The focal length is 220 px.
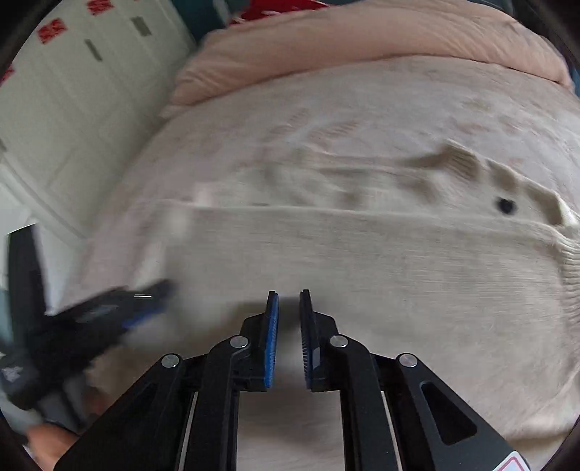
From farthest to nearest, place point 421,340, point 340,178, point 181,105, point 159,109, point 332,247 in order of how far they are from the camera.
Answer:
point 159,109, point 181,105, point 340,178, point 332,247, point 421,340

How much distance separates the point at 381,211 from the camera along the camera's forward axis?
0.657 ft

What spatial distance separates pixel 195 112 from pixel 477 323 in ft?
2.888

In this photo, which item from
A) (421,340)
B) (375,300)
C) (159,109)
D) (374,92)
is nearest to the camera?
(421,340)

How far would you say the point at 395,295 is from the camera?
15.9 cm

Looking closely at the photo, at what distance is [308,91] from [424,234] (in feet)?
1.368

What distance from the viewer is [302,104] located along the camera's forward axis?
0.388 metres

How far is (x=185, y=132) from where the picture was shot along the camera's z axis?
0.553 metres

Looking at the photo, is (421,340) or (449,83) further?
(449,83)

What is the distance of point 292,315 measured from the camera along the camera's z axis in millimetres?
181

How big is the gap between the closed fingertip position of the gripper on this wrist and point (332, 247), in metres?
0.087

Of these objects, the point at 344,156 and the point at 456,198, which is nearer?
the point at 456,198

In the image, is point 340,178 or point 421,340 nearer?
point 421,340

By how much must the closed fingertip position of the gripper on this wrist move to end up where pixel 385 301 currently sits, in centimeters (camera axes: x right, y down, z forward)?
(7.2, 0.7, 3.0)

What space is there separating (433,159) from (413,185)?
0.053 m

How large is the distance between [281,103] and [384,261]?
0.417m

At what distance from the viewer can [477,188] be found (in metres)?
0.173

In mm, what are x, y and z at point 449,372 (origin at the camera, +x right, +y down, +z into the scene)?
(113, 91, 111)

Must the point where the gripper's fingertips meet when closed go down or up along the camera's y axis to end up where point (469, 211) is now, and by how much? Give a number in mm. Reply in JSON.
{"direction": "up", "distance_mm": 69}

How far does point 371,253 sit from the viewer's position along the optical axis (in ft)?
0.604

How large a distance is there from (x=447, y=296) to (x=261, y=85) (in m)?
0.648

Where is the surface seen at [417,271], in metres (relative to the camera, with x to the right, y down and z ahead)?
(0.102, 0.021, 0.161)

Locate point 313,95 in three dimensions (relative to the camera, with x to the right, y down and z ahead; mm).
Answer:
(47, -313, 396)

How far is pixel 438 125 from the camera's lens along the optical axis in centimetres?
23.6

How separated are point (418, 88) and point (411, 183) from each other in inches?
10.96

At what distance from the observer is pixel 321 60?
42.1cm

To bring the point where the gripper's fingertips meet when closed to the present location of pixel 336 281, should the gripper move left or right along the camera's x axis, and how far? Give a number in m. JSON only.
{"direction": "right", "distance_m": 0.037}
